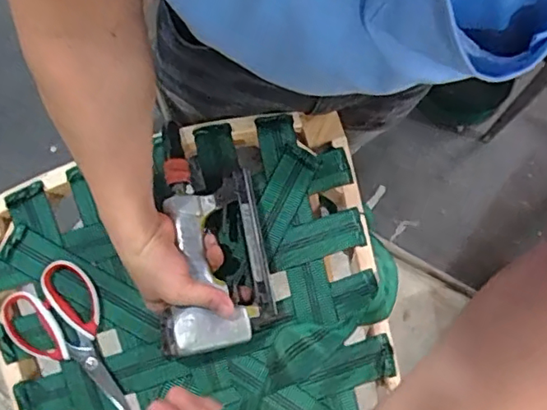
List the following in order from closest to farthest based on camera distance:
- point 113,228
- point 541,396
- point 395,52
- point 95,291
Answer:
1. point 541,396
2. point 395,52
3. point 113,228
4. point 95,291

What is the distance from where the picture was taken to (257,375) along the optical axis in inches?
23.74

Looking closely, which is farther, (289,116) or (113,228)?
(289,116)

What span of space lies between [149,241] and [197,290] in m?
0.070

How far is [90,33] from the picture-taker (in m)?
0.408

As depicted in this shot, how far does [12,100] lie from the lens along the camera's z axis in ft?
5.120

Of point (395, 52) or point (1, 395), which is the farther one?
point (1, 395)

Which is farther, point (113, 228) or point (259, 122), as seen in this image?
point (259, 122)

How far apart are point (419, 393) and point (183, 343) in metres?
0.259

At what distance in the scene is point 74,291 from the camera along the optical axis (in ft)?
2.028

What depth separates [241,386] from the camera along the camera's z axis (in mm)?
608

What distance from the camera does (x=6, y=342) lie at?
1.988 feet

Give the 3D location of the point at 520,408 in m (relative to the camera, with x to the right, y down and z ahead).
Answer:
(0.152, 0.126, 0.341)

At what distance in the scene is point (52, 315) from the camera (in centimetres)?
60.9

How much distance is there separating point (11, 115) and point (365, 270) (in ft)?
4.303

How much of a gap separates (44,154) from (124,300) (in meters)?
1.114

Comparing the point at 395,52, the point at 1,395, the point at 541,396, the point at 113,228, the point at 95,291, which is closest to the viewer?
the point at 541,396

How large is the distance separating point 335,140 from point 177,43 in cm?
21.7

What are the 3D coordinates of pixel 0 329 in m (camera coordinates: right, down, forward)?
(-0.303, 0.139, 0.608)

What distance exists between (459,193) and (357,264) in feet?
2.860

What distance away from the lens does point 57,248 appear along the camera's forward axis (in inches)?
24.63

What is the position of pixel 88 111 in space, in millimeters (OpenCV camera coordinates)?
(-149, -76, 441)

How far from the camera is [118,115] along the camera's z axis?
45.6 centimetres
